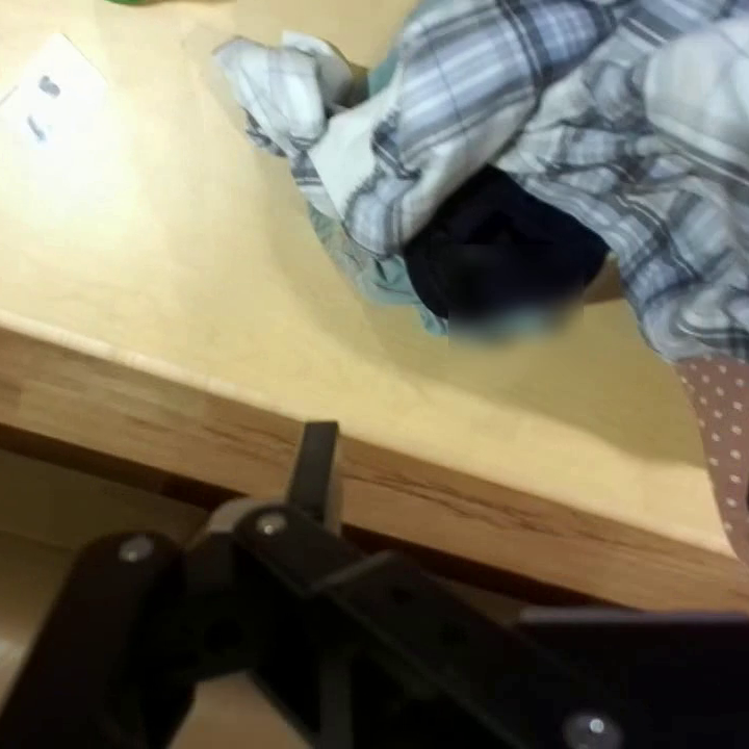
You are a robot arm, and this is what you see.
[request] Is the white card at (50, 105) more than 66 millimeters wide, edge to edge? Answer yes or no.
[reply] Yes.
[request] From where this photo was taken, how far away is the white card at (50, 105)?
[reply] 0.645 meters.
